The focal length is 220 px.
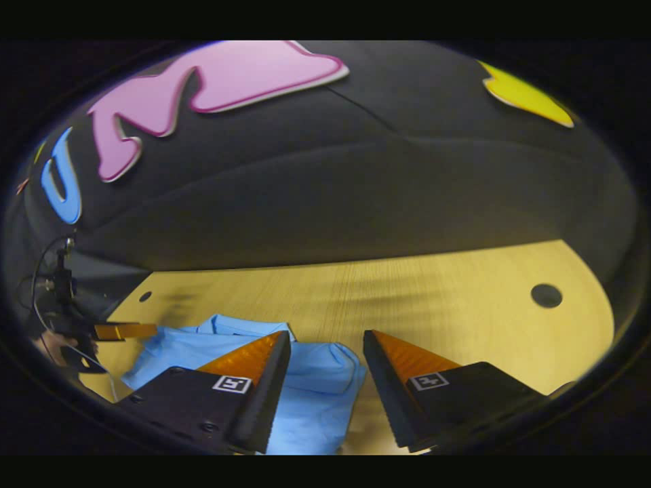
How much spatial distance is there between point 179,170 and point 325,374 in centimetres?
35.7

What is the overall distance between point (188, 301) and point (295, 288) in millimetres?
275

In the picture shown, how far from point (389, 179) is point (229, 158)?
0.20 meters

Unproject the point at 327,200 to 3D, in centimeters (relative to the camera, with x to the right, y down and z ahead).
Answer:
(0.2, -6.4, 27.6)

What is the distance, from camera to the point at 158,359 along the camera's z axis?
25.4 centimetres

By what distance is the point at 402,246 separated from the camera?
0.34 metres

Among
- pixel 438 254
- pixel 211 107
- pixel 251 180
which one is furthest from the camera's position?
pixel 438 254

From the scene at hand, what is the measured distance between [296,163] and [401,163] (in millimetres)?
122

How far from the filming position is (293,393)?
0.20 meters

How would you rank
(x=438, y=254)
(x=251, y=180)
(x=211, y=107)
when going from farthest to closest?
(x=438, y=254) → (x=251, y=180) → (x=211, y=107)

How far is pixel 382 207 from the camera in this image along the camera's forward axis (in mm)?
277

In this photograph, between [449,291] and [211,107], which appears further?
[449,291]

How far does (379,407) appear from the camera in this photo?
0.562 feet

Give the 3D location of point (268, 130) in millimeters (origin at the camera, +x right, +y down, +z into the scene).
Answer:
(-61, -141, 200)

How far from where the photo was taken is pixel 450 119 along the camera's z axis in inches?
6.64

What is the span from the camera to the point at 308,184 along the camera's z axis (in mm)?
257

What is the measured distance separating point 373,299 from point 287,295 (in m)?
0.16

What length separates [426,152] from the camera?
0.682 feet

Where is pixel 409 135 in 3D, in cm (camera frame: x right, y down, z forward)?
(9.2, -13.3, 19.5)

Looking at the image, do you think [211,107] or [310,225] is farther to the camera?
[310,225]

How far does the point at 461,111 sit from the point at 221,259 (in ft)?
1.60

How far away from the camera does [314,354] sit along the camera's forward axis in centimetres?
24.7

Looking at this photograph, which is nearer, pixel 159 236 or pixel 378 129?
pixel 378 129
